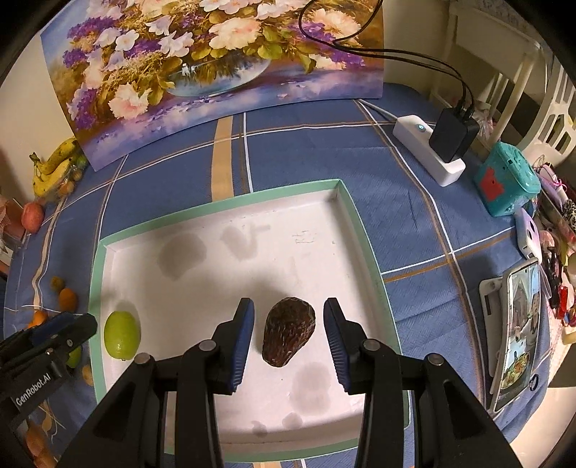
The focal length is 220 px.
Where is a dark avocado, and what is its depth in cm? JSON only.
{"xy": [288, 331], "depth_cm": 14.8}
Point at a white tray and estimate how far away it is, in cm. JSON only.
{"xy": [345, 231], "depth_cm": 20.9}
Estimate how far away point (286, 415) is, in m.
0.147
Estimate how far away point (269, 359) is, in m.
0.150
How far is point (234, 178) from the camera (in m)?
0.243
